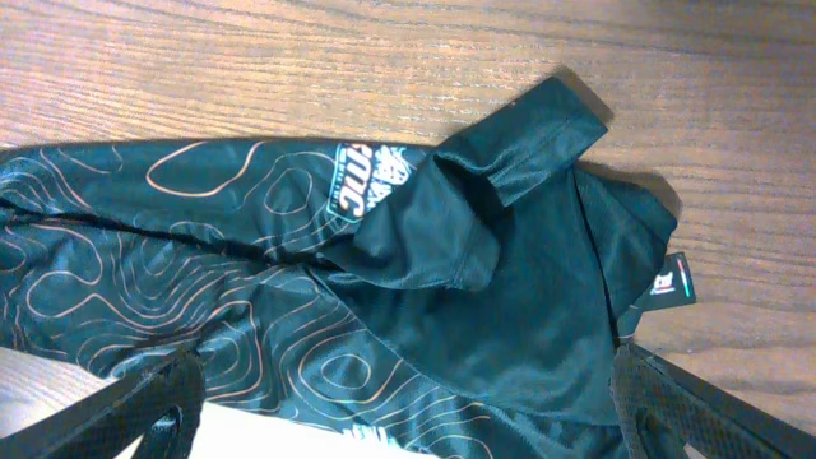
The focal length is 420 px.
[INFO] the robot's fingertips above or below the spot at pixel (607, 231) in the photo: Below.
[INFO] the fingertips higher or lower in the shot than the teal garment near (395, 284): Lower.
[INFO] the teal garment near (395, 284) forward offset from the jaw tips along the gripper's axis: 137 millimeters.
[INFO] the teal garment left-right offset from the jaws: Left by 6 millimeters.
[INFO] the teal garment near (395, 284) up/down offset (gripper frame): Down by 61 millimeters.
